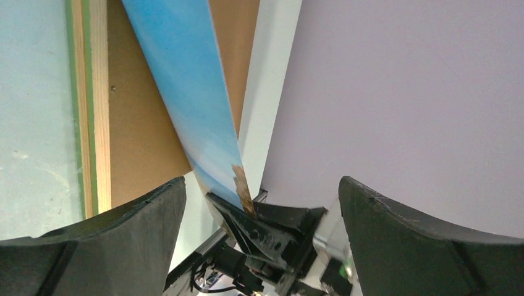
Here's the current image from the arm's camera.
**Question:** Is the brown backing board at pixel x=147, y=156 to the gripper's left or to its right?
**Answer:** left

